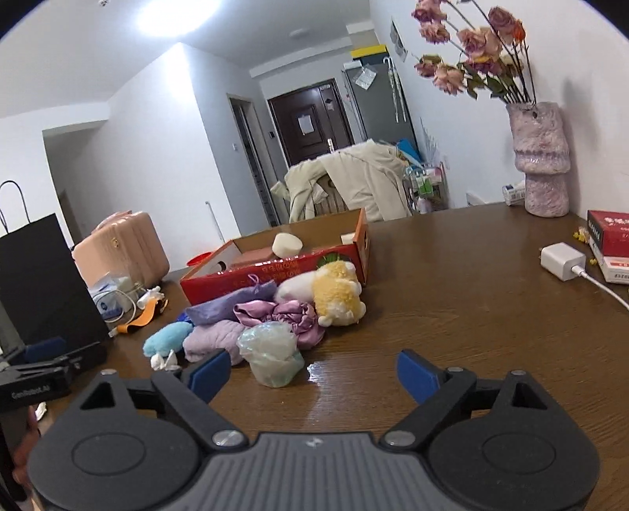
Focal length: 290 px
which of the desk at pixel <452, 315> and the surface at <230, 235> does the camera see from farther away -> surface at <230, 235>
Checking: how far is the surface at <258, 87> from the crumpled plastic bag at pixel <273, 354>? Use feet. Number only. -> 17
What depth would a depth sensor at the camera report for the crumpled plastic bag at pixel <273, 354>? Use feet. Number only. -> 1
Could you figure out which of the surface at <263, 164> and the surface at <256, 315> is farther away? -> surface at <263, 164>
The surface at <230, 235> to the desk at pixel <452, 315>, how far? Use feet. Number only. -> 10
